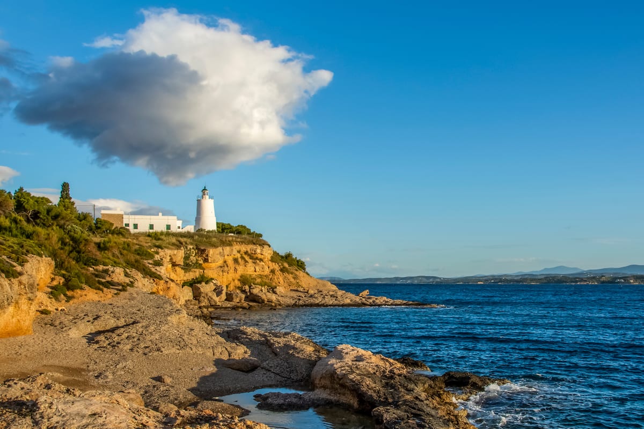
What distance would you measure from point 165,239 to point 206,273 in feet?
19.0

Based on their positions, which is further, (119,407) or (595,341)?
(595,341)

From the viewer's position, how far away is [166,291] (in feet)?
113

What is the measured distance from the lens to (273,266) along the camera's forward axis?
61.2m

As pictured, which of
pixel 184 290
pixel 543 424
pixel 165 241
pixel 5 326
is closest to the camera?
pixel 543 424

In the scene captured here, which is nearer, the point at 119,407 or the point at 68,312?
the point at 119,407

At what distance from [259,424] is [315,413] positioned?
199 inches

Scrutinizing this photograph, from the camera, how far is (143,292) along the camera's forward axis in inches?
1097

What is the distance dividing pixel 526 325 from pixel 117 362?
104ft

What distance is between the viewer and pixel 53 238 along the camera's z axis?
2855 cm

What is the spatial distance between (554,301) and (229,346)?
65.1 m

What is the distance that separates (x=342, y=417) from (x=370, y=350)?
12.1 m

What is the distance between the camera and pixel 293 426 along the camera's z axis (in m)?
12.1

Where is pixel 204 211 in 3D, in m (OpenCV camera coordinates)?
(-16.93, -0.50, 67.00)

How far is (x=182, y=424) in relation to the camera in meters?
8.66

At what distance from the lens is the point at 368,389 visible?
13.7 metres

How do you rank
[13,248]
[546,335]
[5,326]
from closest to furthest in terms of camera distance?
[5,326] < [13,248] < [546,335]

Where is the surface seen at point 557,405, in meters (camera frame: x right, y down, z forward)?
(7.68, 6.23, 15.11)

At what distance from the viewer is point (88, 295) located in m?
24.0

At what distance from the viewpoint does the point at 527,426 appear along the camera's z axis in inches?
520

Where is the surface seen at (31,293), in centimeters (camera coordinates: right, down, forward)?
(-1115, 302, 1780)

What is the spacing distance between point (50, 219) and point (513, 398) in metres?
31.5
